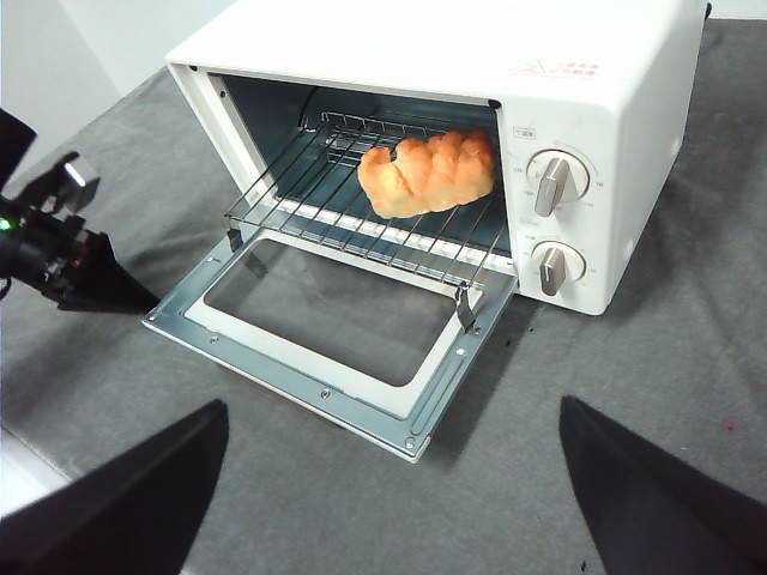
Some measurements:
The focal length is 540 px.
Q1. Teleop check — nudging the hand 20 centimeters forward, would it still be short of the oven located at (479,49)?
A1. yep

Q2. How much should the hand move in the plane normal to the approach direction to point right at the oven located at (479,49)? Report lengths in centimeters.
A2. right by 5.2, up by 8.7

